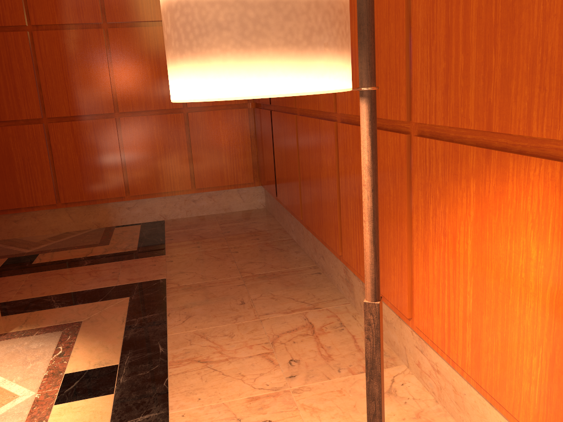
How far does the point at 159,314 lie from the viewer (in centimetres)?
283

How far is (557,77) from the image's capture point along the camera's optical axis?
110 centimetres

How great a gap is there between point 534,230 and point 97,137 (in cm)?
411

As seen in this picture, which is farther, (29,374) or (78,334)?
(78,334)

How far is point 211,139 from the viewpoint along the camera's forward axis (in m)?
4.79

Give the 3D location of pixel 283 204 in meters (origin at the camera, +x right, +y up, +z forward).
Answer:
(0.02, -0.11, 4.09)

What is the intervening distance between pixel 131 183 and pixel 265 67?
428 cm

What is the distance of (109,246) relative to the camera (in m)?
4.14

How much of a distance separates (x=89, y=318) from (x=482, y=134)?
239 centimetres

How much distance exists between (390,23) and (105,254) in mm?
3033

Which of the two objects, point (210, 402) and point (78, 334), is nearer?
point (210, 402)

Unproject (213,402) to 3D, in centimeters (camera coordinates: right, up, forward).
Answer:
(-28, -87, 200)

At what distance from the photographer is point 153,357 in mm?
2370

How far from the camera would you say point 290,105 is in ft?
11.3

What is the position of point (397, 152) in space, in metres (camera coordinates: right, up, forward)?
(0.45, 0.15, 1.91)

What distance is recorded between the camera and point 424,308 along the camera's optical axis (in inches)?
72.3

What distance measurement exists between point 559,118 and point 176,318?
7.34 feet

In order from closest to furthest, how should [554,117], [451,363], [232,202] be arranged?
[554,117]
[451,363]
[232,202]

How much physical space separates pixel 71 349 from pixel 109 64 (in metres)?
2.84

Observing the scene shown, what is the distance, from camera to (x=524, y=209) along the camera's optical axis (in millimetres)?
1248

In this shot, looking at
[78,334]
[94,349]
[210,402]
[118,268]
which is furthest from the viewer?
[118,268]

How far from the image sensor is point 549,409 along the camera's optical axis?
124 cm

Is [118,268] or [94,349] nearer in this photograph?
[94,349]
